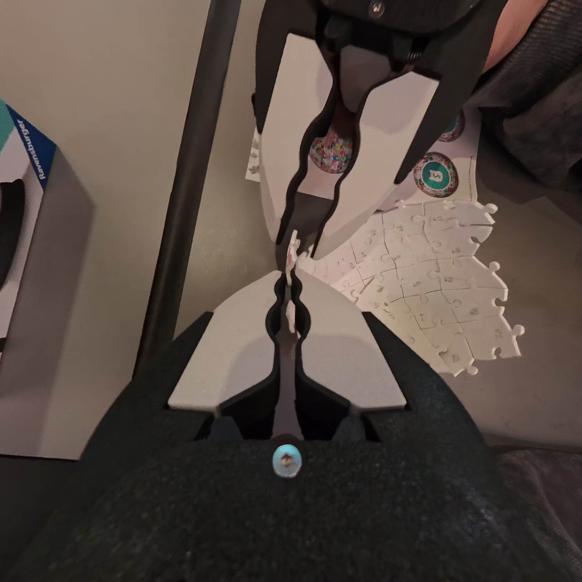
1. Is the printed instruction sheet at (440, 176) located more distant from the camera compared to the half-built puzzle shell at (440, 290)? Return a boolean.
true
2. Tell me if pixel (483, 388) is nearer to the camera than 30 cm. Return a boolean.
true
3. What's the camera depth reading for pixel (552, 235), in centimetres?
24.3 cm
